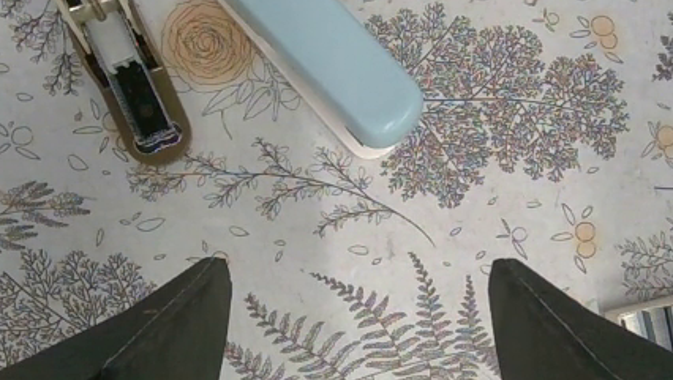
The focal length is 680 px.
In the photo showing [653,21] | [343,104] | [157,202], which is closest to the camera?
[343,104]

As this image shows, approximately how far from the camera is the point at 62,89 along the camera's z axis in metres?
0.284

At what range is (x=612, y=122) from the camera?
307 mm

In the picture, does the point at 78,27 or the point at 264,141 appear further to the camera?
the point at 264,141

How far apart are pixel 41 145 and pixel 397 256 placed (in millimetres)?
155

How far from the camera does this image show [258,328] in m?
0.290

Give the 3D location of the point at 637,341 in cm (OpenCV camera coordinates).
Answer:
(4.2, 2.1, 9.2)

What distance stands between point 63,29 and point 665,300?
0.942ft

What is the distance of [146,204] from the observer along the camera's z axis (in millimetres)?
286

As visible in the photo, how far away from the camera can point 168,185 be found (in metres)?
0.287

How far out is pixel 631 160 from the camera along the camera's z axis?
1.010ft

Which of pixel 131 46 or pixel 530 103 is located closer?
pixel 131 46

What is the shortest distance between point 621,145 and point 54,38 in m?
0.253

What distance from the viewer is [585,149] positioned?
0.306m

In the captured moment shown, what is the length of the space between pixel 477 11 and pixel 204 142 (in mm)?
134

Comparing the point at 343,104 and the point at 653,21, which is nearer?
the point at 343,104

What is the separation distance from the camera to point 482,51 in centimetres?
30.2

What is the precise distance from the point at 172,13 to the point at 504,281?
8.15 inches

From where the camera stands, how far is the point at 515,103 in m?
0.303

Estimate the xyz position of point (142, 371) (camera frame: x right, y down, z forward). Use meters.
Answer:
(-0.026, 0.024, 0.093)

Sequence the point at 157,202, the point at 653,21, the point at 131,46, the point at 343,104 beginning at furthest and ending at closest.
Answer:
the point at 653,21
the point at 157,202
the point at 131,46
the point at 343,104

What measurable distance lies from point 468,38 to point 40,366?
9.90 inches

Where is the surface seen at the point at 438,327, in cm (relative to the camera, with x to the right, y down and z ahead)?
(4.5, 6.0, 29.7)
